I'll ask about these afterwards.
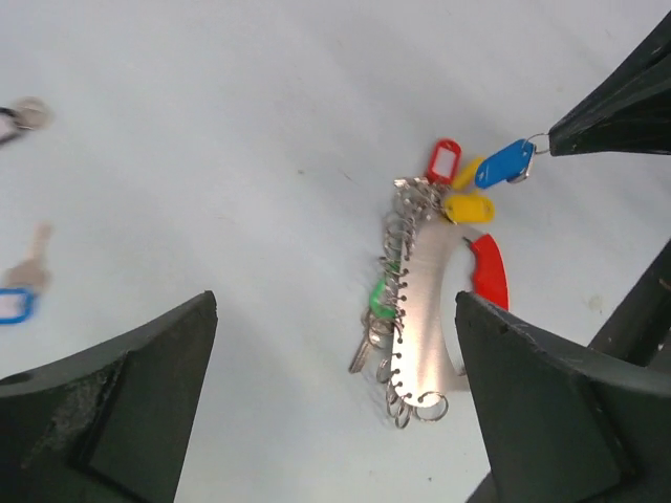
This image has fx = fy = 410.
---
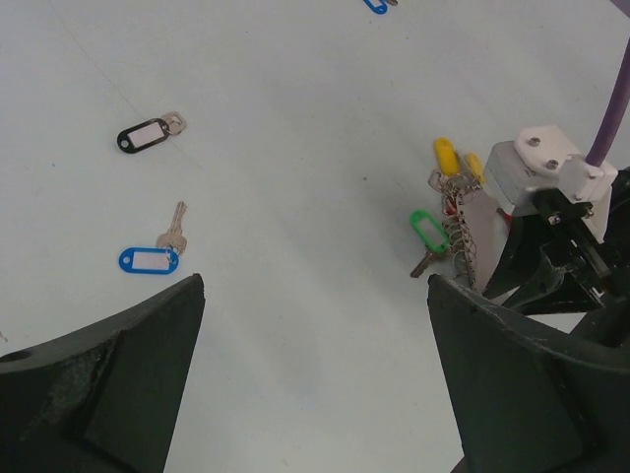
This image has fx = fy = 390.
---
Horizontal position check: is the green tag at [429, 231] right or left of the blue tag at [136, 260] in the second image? Right.
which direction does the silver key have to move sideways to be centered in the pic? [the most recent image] Right.
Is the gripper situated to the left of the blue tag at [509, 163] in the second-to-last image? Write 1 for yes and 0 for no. 1
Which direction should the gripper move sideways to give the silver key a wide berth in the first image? Right.
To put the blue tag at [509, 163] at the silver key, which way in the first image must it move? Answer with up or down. Down.
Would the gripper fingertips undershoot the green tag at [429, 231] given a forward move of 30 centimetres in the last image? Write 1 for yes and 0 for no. 0
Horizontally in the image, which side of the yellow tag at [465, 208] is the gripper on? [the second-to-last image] Left.
